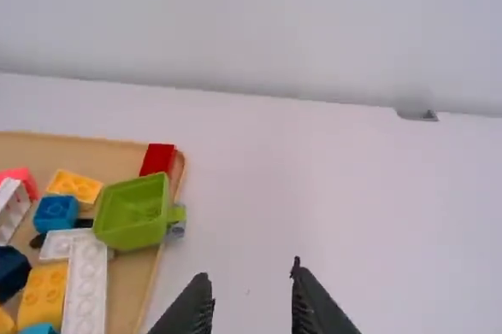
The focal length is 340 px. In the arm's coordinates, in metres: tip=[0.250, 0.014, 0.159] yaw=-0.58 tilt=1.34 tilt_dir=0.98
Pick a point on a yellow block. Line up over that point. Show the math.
Yellow block: pixel (42, 295)
Spot straight below the gripper: below the image
Gap right in the image ≈ -0.163 m
Gap up in the image ≈ 0.090 m
Image right, in the arm's axes = (cos(yaw), sin(yaw)) = (cos(-0.58), sin(-0.58)) = (0.836, -0.548)
Image up, in the arm's axes = (-sin(yaw), cos(yaw)) = (0.548, 0.836)
Move = gap right × image right + gap up × image up = -0.163 × (0.836, -0.548) + 0.090 × (0.548, 0.836) = (-0.087, 0.165) m
New position = tip + move = (0.250, 0.014) + (-0.087, 0.165) = (0.163, 0.179) m
Distance to move = √((-0.087)² + 0.165²) = 0.187 m
Lined up to begin with (within 0.02 m)? 0.187 ≥ 0.02, so no
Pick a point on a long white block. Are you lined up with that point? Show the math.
Long white block: pixel (85, 300)
Spot straight below the gripper: below the image
Gap right in the image ≈ -0.129 m
Gap up in the image ≈ 0.089 m
Image right, in the arm's axes = (cos(yaw), sin(yaw)) = (cos(-0.58), sin(-0.58)) = (0.836, -0.548)
Image up, in the arm's axes = (-sin(yaw), cos(yaw)) = (0.548, 0.836)
Move = gap right × image right + gap up × image up = -0.129 × (0.836, -0.548) + 0.089 × (0.548, 0.836) = (-0.059, 0.145) m
New position = tip + move = (0.250, 0.014) + (-0.059, 0.145) = (0.191, 0.159) m
Distance to move = √((-0.059)² + 0.145²) = 0.157 m
Lined up (within 0.02 m)? 0.157 ≥ 0.02, so no
